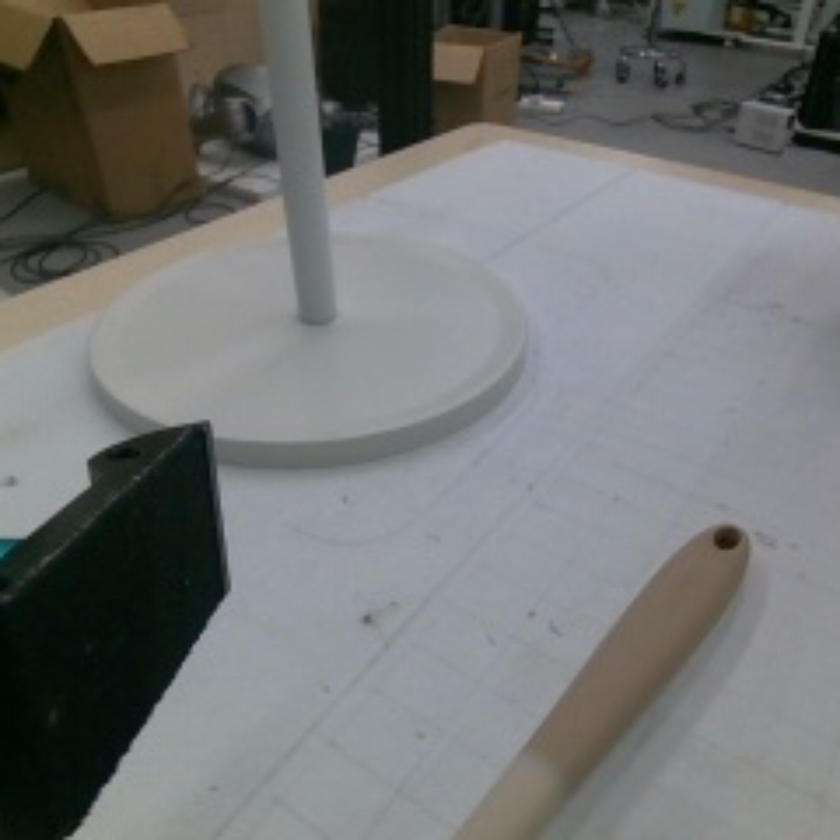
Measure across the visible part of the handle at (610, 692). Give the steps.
Physical size ≈ 2.0 cm
Endpoints: (582, 670), (639, 715)
Apparent size = √((639 − 582)² + (715 − 670)²) = 73 px
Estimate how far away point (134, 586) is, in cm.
7.2
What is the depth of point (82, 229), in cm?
204.3
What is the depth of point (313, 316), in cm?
36.9
